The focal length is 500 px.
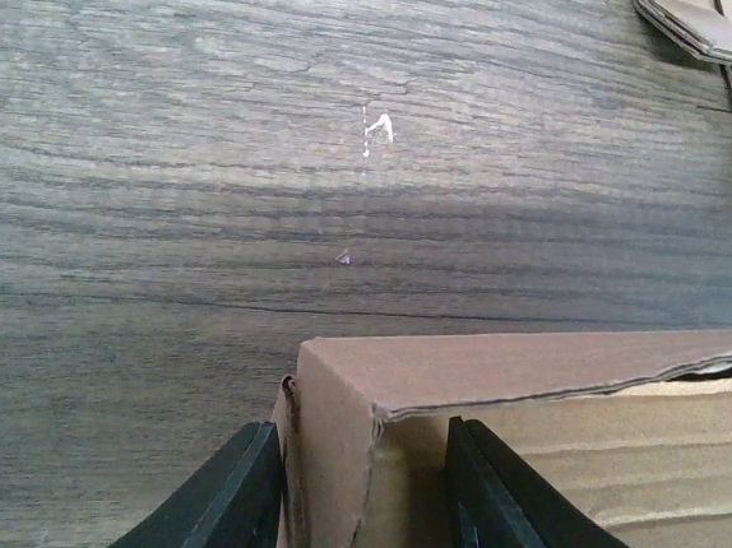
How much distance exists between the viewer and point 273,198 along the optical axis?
0.19m

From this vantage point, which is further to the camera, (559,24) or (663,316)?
(559,24)

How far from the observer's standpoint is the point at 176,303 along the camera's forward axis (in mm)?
174

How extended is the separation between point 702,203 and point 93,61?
29.3cm

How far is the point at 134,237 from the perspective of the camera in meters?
0.17

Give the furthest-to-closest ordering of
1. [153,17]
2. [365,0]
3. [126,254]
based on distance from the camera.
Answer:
1. [365,0]
2. [153,17]
3. [126,254]

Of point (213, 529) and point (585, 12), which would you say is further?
point (585, 12)

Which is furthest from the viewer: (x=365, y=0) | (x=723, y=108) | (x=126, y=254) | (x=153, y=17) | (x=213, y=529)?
(x=723, y=108)

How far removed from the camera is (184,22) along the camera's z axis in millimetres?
200

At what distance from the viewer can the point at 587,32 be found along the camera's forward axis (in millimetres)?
268

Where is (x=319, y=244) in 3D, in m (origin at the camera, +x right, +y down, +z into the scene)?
(-0.018, -0.012, 0.194)

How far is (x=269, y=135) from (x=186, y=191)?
0.04 m

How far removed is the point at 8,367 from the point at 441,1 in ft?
0.78

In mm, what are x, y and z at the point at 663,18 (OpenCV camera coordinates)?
(158, -136, 263)

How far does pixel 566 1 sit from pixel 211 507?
0.30 meters

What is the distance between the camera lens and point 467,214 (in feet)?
0.71

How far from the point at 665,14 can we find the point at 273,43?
211 millimetres

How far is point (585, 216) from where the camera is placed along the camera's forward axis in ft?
0.78

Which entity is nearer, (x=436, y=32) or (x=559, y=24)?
(x=436, y=32)

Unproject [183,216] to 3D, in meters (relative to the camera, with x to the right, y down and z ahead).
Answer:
(-0.067, -0.021, 0.181)

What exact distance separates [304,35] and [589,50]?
155 mm

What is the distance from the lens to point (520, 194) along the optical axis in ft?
0.75

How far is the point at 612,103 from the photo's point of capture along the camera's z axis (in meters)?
0.26
